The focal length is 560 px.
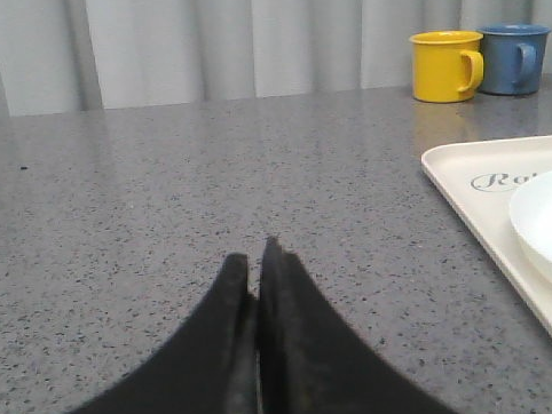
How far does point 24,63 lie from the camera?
2.234 feet

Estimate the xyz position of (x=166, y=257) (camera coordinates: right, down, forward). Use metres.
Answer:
(-0.066, 0.031, 0.342)

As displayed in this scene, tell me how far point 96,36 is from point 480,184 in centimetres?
49.1

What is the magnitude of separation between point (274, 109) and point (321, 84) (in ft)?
0.32

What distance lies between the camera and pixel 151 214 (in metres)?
0.40

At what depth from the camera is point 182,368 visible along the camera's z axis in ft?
0.25

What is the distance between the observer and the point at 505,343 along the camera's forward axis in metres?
0.25

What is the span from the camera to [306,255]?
1.089 feet

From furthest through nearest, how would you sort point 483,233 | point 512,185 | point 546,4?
point 546,4
point 512,185
point 483,233

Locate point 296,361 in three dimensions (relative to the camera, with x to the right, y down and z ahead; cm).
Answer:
(0.3, 2.1, 7.8)

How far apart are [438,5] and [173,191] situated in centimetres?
43.9

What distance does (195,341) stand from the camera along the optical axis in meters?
0.08

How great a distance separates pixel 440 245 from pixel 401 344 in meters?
0.10

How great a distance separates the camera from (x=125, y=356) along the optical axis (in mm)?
261

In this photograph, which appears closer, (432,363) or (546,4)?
(432,363)

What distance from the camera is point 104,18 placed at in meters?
0.66

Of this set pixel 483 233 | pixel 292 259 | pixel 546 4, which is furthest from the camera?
pixel 546 4

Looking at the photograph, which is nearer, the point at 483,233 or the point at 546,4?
the point at 483,233

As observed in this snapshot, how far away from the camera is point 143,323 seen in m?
0.28

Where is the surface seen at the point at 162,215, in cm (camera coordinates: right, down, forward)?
(-8.1, 0.6, 40.1)

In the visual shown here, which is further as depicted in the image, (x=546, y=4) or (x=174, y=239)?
(x=546, y=4)

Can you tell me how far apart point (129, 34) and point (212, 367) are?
662 millimetres

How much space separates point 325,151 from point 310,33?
9.74 inches
